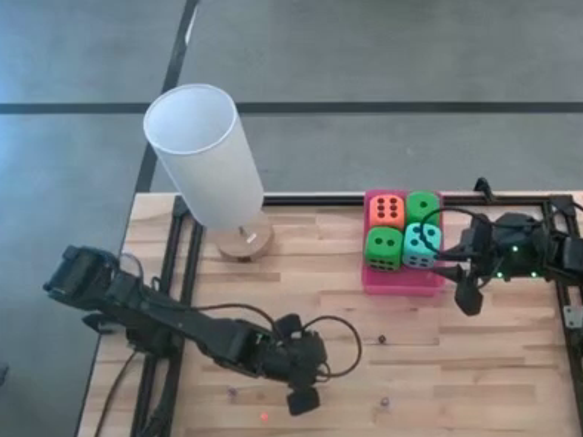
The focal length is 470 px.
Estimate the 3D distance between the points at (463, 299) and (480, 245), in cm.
9.6
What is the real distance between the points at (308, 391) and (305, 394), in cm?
0.8
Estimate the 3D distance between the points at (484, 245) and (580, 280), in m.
0.16
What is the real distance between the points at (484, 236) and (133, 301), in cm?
56.1
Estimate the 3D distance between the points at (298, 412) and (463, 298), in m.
0.36
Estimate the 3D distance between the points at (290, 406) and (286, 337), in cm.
13.2
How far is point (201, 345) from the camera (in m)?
0.74
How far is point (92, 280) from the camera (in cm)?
69.2
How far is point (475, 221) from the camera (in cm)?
87.2
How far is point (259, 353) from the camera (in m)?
0.77
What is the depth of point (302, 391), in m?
0.86
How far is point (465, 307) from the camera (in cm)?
81.9
